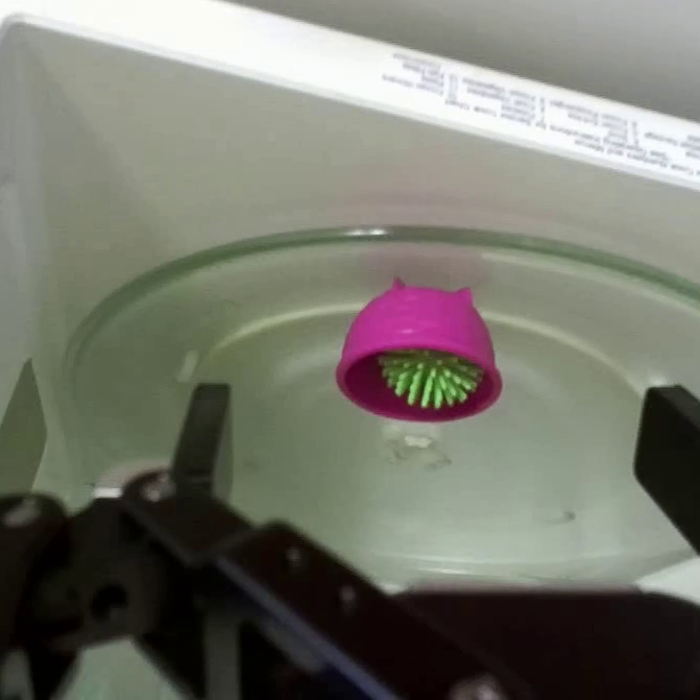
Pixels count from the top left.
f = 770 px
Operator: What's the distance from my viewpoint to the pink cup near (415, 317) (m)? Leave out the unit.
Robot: 0.274
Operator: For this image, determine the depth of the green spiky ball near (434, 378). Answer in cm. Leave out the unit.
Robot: 28.8
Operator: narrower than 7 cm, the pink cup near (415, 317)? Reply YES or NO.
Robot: YES.
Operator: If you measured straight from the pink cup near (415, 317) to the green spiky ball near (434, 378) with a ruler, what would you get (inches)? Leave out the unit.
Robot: 1.1
